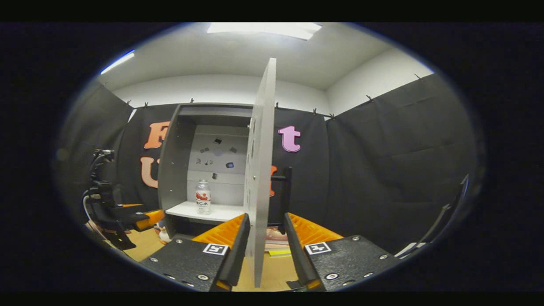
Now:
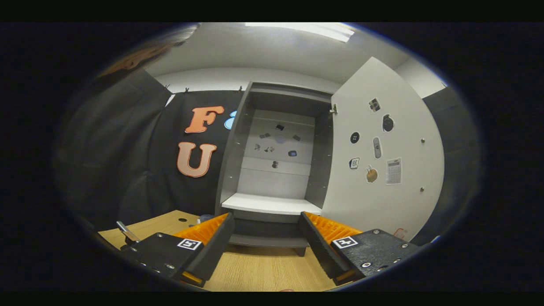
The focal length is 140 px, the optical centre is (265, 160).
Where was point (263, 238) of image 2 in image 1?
hidden
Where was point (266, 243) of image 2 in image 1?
hidden
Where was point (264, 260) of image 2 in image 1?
hidden
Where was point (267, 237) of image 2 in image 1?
hidden
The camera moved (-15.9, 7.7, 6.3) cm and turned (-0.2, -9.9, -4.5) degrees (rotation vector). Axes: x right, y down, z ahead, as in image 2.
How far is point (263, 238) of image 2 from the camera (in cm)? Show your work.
In image 1: hidden, so can't triangulate
Depth by eye ~ 52.8 cm
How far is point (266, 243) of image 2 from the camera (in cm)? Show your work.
In image 1: hidden, so can't triangulate
Depth by eye ~ 48.8 cm
